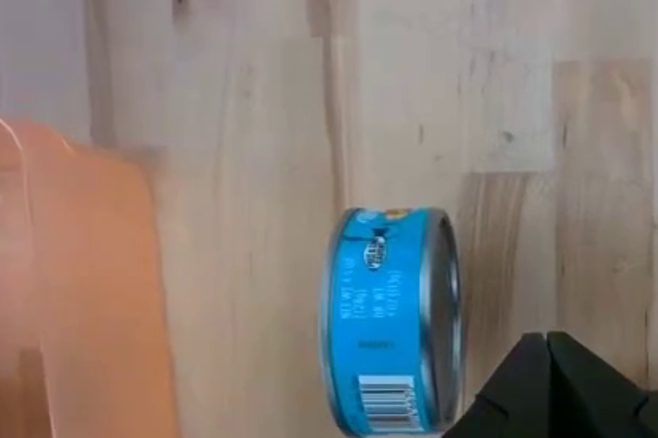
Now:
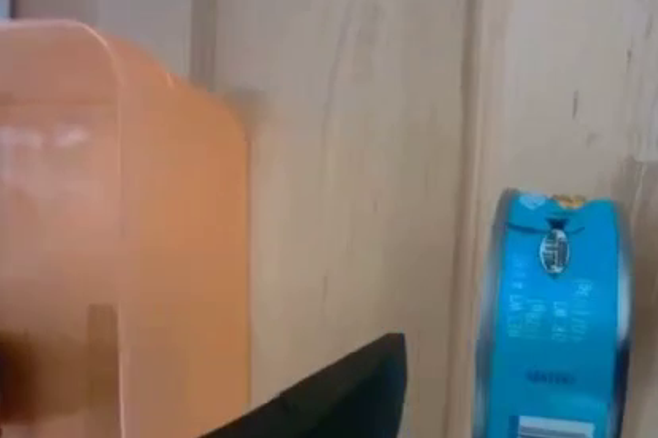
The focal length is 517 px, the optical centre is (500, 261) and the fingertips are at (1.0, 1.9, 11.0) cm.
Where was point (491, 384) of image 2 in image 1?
[333, 357]
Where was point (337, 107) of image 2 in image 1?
[226, 153]
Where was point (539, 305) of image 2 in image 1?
[363, 293]
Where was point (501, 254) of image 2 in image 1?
[335, 259]
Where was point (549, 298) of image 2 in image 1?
[370, 287]
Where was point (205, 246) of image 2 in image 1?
[118, 283]
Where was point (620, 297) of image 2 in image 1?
[422, 280]
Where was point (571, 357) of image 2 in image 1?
[388, 328]
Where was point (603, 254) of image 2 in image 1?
[411, 251]
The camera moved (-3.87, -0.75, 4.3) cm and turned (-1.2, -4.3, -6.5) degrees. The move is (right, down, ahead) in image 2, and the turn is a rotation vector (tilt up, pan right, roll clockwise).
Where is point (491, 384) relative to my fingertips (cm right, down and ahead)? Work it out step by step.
In image 1: (333, 357)
Lens distortion: small
Without the rotation = (333, 357) rotated by (1.2, 4.3, 6.5) degrees = (366, 327)
Disparity in x = 366 − 491 = -125 px
Pixels from centre = 366 − 500 = -134 px
Depth = (focal length × move right − pixels from centre × move ahead) ÷ disparity = (517 × (-3.87) − (-134) × 4.3) ÷ (-125) = (-2000.79 − (-576.2)) ÷ (-125) = -1424.59 ÷ (-125) = 11.4 cm
Right of the camera = (x − centre x) × depth ÷ focal length = (491 − 500) × 11.4 ÷ 517 = -0.2 cm
Down from the camera = (y − centre y) × depth ÷ focal length = (384 − 261) × 11.4 ÷ 517 = 2.7 cm
Offset = (right, down, depth) − fingertips = (-0.2, 2.7, 11.4) − (1.0, 1.9, 11.0) = (-1.2, 0.8, 0.4) cm
Between the fingers? yes
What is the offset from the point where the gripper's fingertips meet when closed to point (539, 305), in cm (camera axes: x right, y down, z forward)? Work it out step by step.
In image 1: (363, 293)
Lens distortion: small
Without the rotation = (363, 293) rotated by (1.2, 4.3, 6.5) degrees = (402, 268)
Disparity in x = 402 − 539 = -137 px
Pixels from centre = 402 − 500 = -98 px
Depth = (focal length × move right − pixels from centre × move ahead) ÷ disparity = (517 × (-3.87) − (-98) × 4.3) ÷ (-137) = (-2000.79 − (-421.4)) ÷ (-137) = -1579.39 ÷ (-137) = 11.5 cm
Right of the camera = (x − centre x) × depth ÷ focal length = (539 − 500) × 11.5 ÷ 517 = 0.9 cm
Down from the camera = (y − centre y) × depth ÷ focal length = (305 − 261) × 11.5 ÷ 517 = 1.0 cm
Offset = (right, down, depth) − fingertips = (0.9, 1.0, 11.5) − (1.0, 1.9, 11.0) = (-0.1, -0.9, 0.5) cm
Between the fingers? maybe
